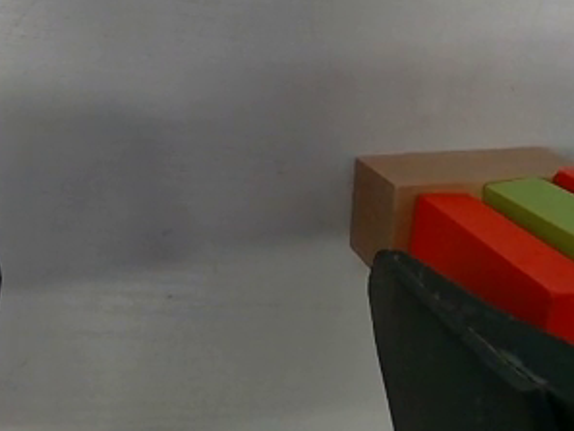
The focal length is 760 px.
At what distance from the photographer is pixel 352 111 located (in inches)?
7.15

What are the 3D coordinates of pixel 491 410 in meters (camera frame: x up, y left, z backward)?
(-0.023, -0.024, -0.091)

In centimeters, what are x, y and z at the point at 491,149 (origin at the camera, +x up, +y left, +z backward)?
(1.7, -5.1, -19.6)

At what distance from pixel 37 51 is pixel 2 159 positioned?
0.025m

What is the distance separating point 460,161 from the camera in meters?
0.185

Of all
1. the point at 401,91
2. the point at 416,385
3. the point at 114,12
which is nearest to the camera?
the point at 416,385

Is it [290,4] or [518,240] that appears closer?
[518,240]

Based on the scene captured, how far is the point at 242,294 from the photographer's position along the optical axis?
19.0cm

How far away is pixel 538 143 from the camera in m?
0.199

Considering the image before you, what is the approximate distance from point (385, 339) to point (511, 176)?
0.177 feet

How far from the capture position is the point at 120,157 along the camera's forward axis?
6.67 inches

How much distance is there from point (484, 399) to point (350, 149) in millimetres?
99

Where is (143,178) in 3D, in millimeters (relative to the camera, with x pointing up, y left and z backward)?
(9, 33, -173)

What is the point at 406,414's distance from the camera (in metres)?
0.128

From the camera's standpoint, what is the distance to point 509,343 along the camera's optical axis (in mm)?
99

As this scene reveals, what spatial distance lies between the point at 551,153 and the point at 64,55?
0.122 meters

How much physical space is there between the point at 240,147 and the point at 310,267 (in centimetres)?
3.7

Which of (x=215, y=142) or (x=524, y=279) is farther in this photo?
(x=215, y=142)

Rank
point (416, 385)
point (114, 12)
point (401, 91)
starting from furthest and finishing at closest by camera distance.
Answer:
point (401, 91), point (114, 12), point (416, 385)

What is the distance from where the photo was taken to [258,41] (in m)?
0.169

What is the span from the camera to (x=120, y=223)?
0.573 ft

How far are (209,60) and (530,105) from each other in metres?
0.083

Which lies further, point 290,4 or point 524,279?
point 290,4
